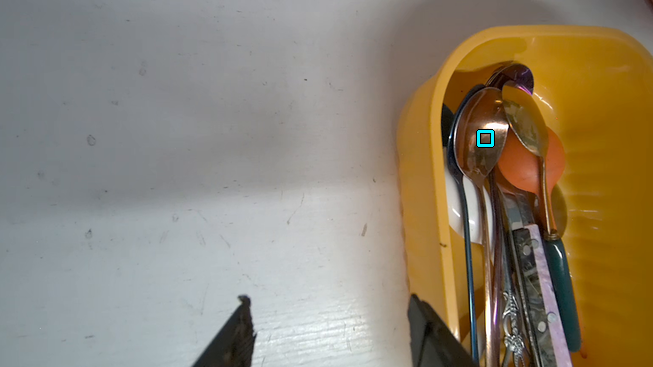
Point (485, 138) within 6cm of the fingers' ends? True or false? False
